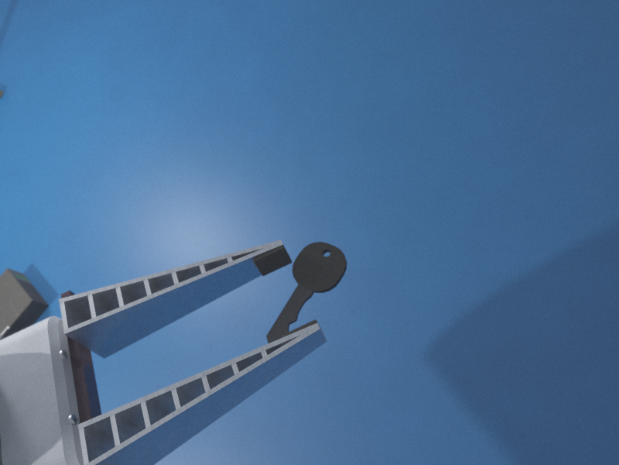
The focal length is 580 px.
how far behind the key near (309,281), depth-wise, is the spot at (348,266)? Roughly is fine.
=> 13 inches
how far behind the spot at (68,446), depth-wise, is the spot at (170,260)? Roughly is fine.
=> 17 inches
Depth of the spot at (294,126) from the viewer? Roughly is fine.
=> 27 inches
need distance the spot at (76,284) to the spot at (294,126)
Roughly is fine.
=> 13 inches
How far back from the lens is the spot at (1,296)? Roughly is fine.
=> 29 inches
